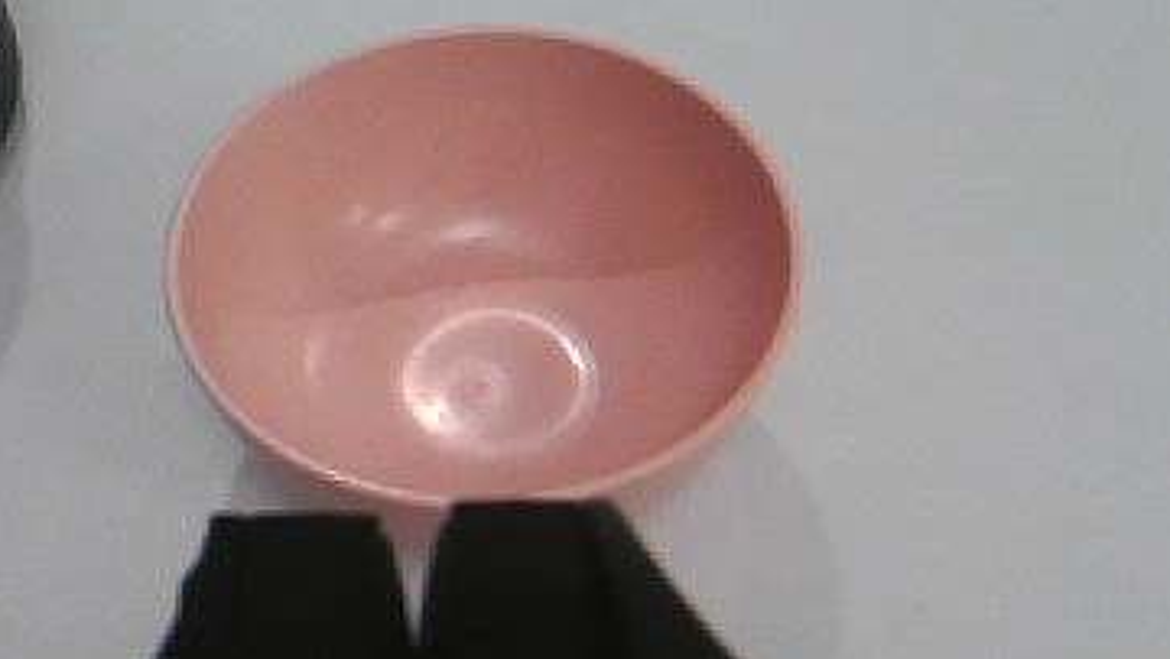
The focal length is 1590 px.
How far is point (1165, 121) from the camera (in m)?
0.44
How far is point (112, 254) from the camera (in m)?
0.43
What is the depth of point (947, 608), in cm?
34.2
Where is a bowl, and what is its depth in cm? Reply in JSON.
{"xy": [485, 264], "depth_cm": 40.5}
